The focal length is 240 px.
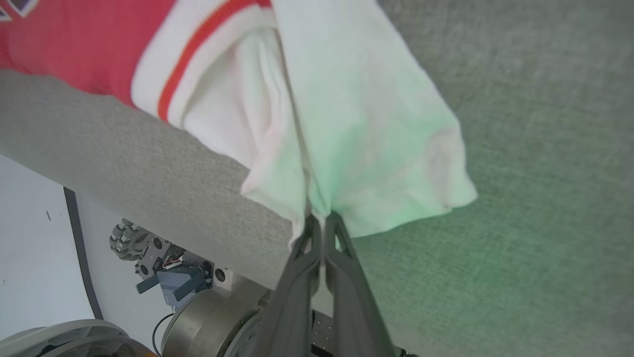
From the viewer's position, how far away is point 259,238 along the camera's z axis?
0.139m

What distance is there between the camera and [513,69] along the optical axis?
69mm

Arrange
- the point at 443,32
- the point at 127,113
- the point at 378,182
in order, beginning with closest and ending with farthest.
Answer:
the point at 443,32 < the point at 378,182 < the point at 127,113

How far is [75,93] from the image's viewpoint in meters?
0.146

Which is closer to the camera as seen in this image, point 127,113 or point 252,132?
point 252,132

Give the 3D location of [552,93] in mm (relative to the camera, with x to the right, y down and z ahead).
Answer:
(68, -30, 68)

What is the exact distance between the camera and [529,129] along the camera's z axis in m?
0.073

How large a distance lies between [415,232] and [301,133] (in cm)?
6.1

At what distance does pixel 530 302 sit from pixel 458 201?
5.3 centimetres

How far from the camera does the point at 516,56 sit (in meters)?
0.068

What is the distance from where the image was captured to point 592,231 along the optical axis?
0.077m

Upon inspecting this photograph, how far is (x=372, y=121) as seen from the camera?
0.084 meters

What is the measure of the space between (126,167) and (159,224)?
4.6 centimetres

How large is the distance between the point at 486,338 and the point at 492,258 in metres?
0.043

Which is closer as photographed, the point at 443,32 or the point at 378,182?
the point at 443,32

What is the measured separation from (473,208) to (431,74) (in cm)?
4.9

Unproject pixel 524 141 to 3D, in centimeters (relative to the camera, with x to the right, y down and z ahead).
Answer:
(6.5, -1.8, 7.5)

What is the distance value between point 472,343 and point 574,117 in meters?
0.100

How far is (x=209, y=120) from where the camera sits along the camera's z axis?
0.100m

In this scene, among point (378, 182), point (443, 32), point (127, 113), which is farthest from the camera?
point (127, 113)

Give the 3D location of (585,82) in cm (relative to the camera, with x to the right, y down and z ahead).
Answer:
(7.5, -3.2, 6.4)

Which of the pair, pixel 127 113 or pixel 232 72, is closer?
pixel 232 72

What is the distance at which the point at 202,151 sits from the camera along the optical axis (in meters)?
0.127
